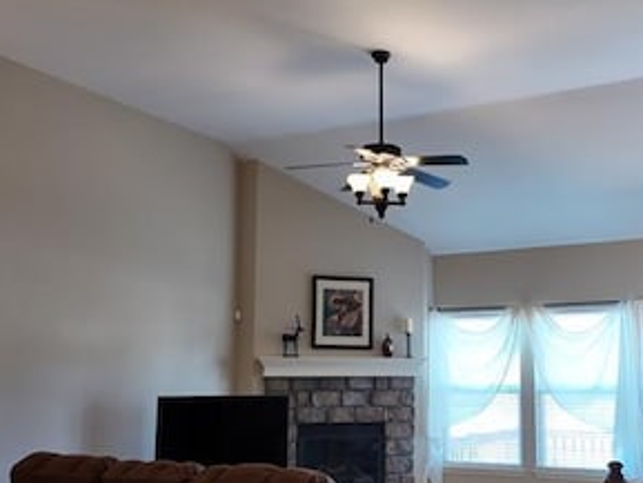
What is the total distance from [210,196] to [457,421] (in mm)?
3341

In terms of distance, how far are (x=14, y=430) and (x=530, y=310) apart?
470 cm

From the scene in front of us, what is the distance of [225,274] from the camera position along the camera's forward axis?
7.66 meters

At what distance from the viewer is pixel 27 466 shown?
15.0 feet

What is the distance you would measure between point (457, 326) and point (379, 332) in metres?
0.91

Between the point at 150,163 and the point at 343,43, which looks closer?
the point at 343,43

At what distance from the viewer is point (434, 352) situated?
848cm

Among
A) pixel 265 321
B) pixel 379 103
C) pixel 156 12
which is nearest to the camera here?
pixel 156 12

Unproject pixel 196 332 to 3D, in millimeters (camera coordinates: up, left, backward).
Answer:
(-795, 1055, -7309)

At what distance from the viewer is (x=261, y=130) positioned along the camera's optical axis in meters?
7.19

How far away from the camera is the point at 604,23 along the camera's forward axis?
4.63 metres

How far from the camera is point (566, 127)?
20.3 feet

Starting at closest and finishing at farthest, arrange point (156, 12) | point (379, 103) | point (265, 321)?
point (156, 12) → point (379, 103) → point (265, 321)

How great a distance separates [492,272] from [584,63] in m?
3.34

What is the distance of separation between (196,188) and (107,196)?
3.21 ft

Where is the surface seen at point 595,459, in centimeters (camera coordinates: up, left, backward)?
(-204, -256, -741)

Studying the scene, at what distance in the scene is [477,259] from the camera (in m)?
8.38

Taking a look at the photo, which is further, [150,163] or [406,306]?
[406,306]

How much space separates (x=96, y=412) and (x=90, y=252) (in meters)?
1.19

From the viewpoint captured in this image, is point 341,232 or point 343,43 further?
point 341,232

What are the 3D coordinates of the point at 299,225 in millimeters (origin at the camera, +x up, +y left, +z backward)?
(140, 190, -7878)

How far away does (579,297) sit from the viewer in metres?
7.67

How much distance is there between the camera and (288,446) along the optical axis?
285 inches
